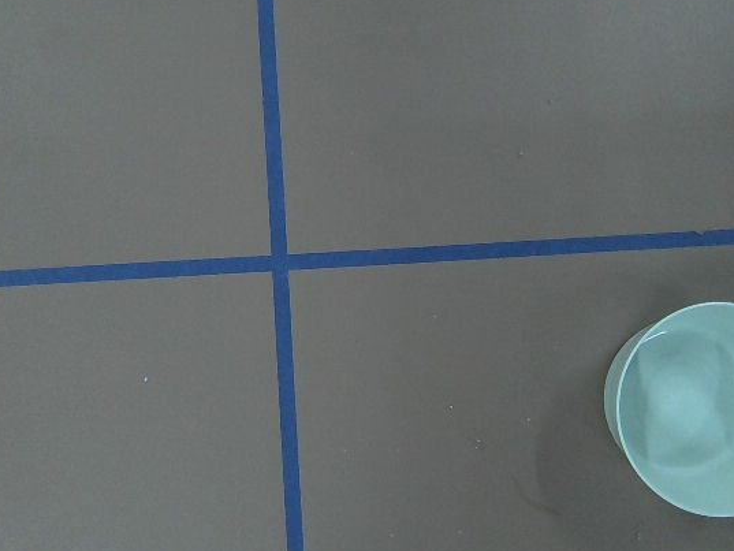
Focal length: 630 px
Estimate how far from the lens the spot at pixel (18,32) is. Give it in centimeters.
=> 40.4 cm
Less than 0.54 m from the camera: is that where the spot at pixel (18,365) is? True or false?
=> true
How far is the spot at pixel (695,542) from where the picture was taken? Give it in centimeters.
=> 40.9 cm
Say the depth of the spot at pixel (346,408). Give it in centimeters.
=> 40.3 cm
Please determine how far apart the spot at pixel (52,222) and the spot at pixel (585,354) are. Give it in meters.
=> 0.351 m
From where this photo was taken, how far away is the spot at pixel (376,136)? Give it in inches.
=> 16.2 in
